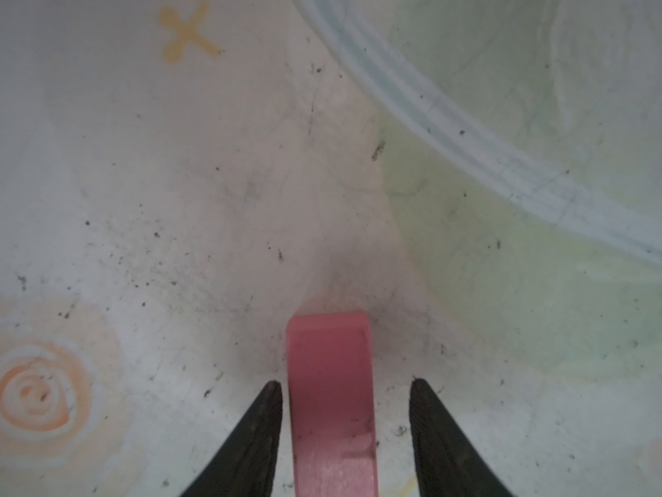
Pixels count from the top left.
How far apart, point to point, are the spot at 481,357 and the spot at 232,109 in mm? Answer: 131 millimeters
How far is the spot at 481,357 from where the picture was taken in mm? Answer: 110 millimeters
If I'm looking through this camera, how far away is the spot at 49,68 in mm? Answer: 102 millimeters
